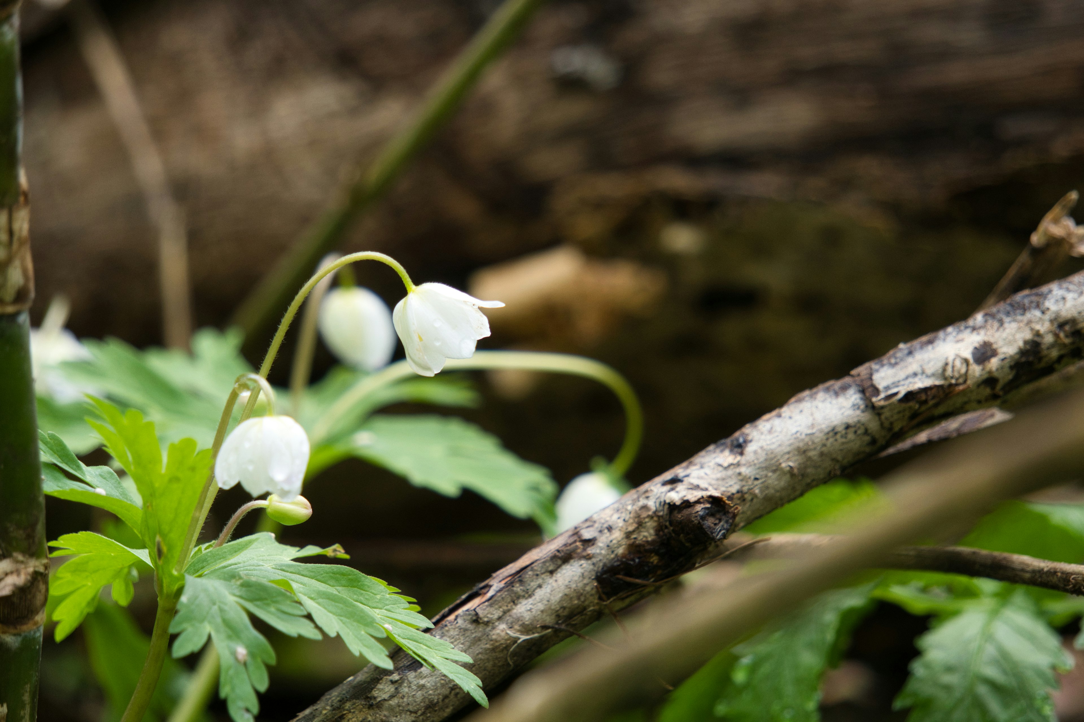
Can you tell how far the drooping white flower seen at 439,326 is from the camera, in cm? Round it. Just the number. -> 11
